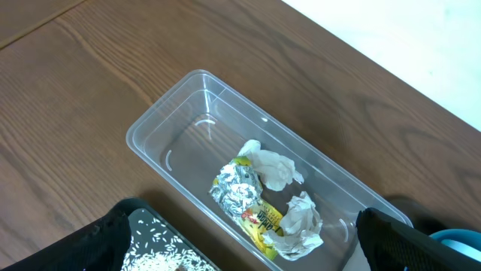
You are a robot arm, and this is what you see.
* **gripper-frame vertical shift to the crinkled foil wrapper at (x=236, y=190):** 5 inches down
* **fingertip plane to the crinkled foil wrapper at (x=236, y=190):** 7 inches
